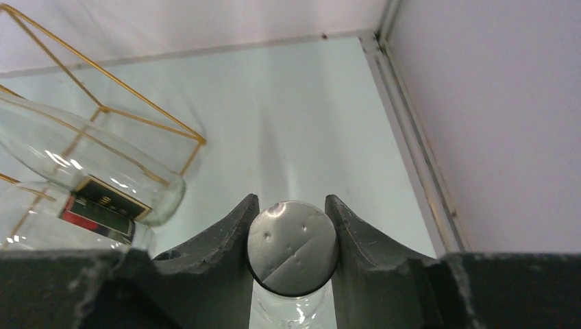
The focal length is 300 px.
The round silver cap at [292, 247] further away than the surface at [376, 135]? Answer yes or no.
no

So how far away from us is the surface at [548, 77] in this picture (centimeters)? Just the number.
31.0

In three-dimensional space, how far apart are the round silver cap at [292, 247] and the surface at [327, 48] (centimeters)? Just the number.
56.2

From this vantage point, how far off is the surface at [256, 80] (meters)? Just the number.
0.556

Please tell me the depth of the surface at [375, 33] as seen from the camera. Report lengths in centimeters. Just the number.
63.7

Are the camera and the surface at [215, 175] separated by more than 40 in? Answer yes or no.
no

